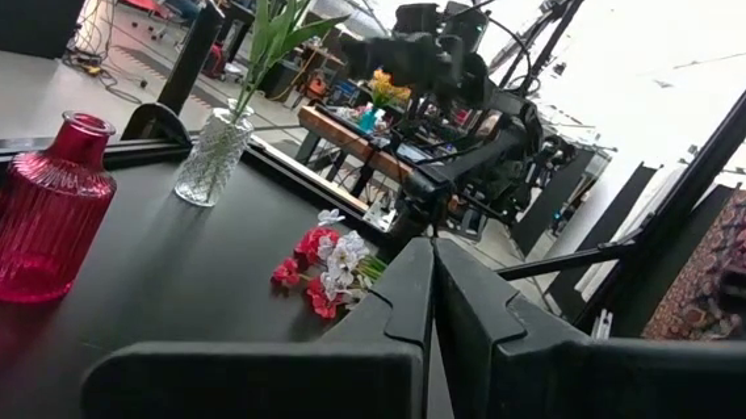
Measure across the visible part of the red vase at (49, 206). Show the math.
Physical size ≈ 13.4 cm
Endpoints: (9, 300), (89, 116)
Size in pixels = √((89 − 9)² + (300 − 116)²) = 201 px
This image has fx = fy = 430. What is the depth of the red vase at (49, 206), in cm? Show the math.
Distance = focal length × physical size / size in pixels = 430 × 13.4 / 201 = 28.7 cm
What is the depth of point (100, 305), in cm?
31.6
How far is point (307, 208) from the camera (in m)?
0.746
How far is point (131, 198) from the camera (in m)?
0.475
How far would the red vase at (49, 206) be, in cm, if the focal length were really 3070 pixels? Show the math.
Distance = focal length × physical size / size in pixels = 3070 × 13.4 / 201 = 204.7 cm
